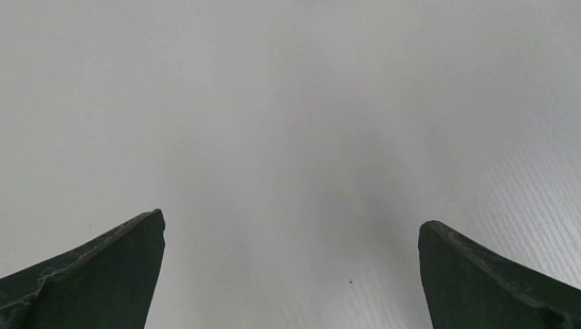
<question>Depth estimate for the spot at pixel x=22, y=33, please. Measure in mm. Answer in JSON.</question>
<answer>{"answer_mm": 399}</answer>
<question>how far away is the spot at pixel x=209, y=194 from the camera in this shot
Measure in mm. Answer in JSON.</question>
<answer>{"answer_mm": 318}</answer>
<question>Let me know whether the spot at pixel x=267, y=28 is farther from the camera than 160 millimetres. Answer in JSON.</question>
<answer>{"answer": true}</answer>
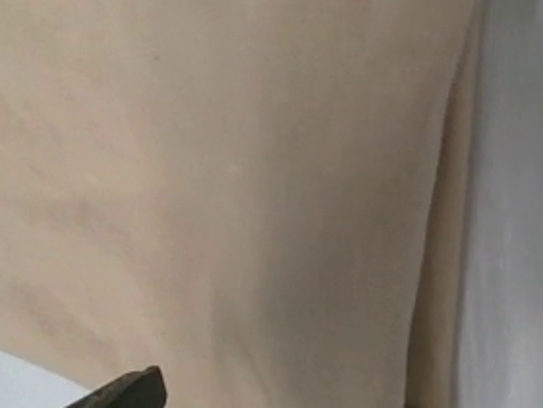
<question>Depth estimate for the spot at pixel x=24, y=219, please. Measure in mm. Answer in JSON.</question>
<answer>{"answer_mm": 218}</answer>
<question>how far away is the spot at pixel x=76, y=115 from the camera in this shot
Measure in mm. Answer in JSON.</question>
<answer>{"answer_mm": 196}</answer>
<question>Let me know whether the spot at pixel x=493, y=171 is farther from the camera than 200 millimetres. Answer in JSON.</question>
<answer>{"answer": false}</answer>
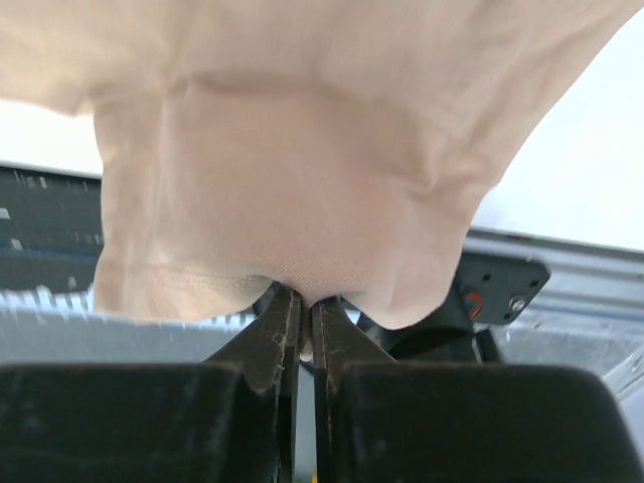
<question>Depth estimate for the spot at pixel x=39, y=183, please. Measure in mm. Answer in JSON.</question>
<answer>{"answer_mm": 256}</answer>
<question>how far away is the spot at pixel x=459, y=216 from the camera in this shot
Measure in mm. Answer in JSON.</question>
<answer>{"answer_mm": 269}</answer>
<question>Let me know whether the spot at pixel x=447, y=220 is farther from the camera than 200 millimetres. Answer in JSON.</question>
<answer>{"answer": true}</answer>
